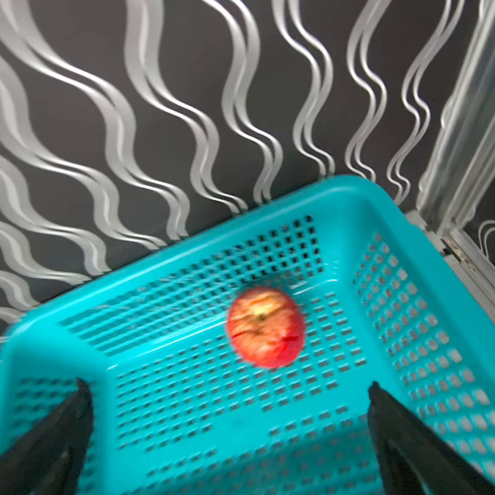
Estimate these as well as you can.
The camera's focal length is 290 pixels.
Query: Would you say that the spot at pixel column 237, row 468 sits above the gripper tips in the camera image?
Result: no
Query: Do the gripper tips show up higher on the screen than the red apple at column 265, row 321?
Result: no
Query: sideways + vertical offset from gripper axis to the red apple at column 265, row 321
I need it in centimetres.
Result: 2.6 cm to the right and 7.2 cm down
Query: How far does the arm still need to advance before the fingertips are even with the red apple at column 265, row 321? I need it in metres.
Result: 0.126 m
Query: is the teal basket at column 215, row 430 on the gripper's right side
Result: no
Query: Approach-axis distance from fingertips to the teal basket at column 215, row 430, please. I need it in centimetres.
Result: 10.3 cm
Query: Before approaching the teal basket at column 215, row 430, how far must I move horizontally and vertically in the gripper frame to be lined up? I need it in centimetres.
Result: 1.7 cm to the left and 17.3 cm down
